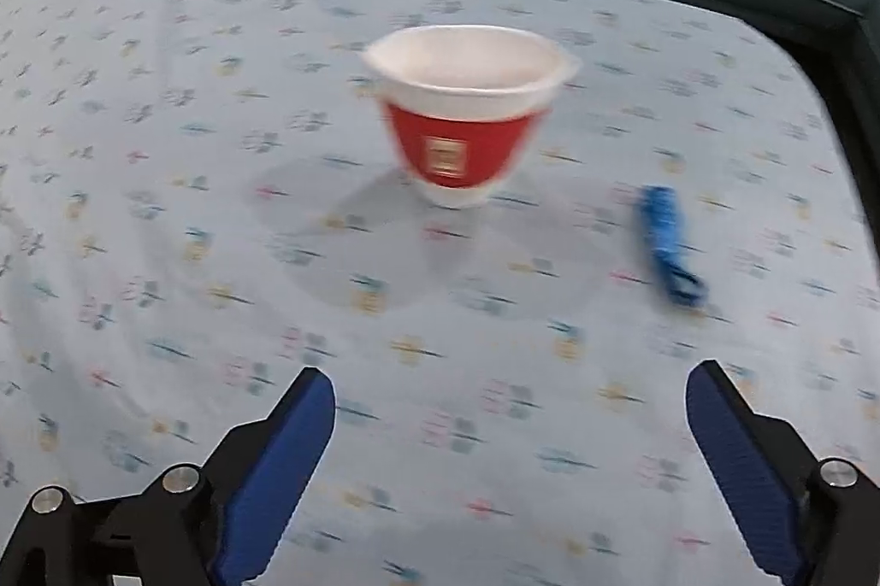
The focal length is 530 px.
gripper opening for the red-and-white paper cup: 3.2 in.
